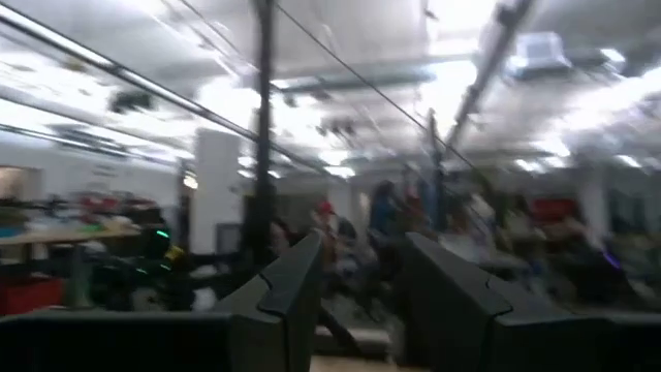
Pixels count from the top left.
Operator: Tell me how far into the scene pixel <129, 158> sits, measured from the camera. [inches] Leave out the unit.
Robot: 174.0
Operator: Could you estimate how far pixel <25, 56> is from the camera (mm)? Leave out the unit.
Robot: 3132
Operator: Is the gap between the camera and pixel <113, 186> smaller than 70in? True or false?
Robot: false
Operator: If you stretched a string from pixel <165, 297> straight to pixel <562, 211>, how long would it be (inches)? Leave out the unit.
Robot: 184.2
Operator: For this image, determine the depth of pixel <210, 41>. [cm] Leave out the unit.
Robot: 314.3
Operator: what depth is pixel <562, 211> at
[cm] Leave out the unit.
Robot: 416.0
